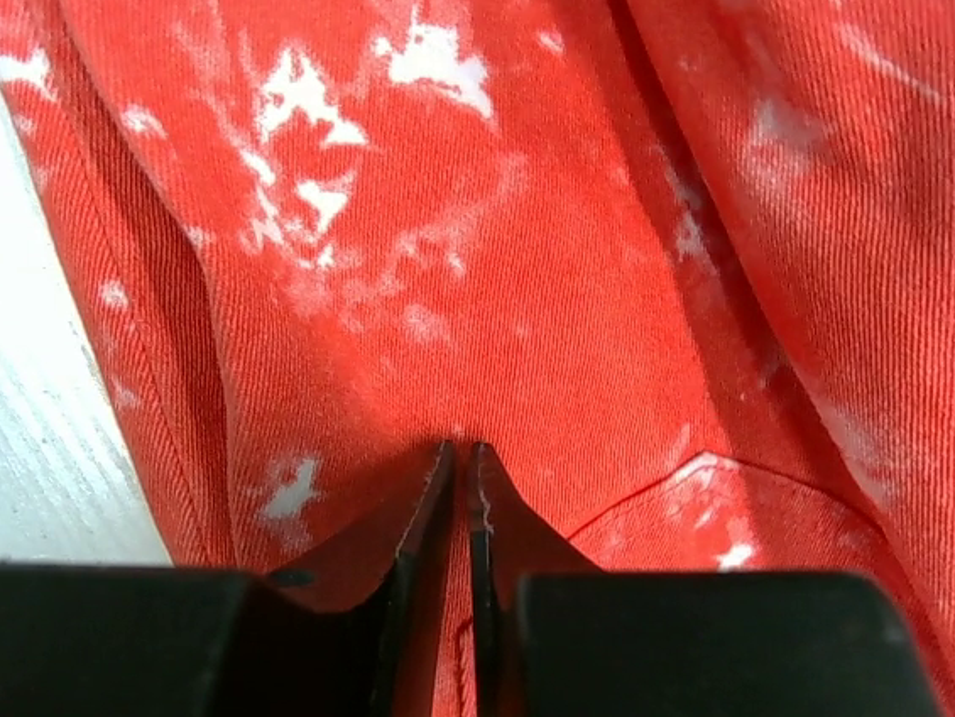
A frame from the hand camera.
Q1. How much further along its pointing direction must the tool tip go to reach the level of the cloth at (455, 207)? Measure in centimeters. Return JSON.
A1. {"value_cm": 3.4}

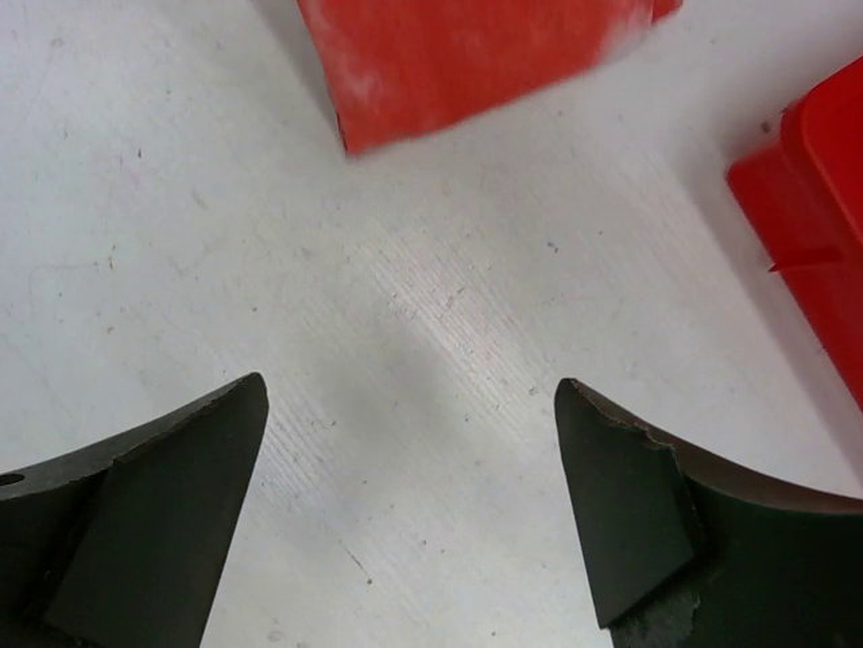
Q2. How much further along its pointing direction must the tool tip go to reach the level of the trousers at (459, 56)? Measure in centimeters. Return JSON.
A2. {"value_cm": 18.3}

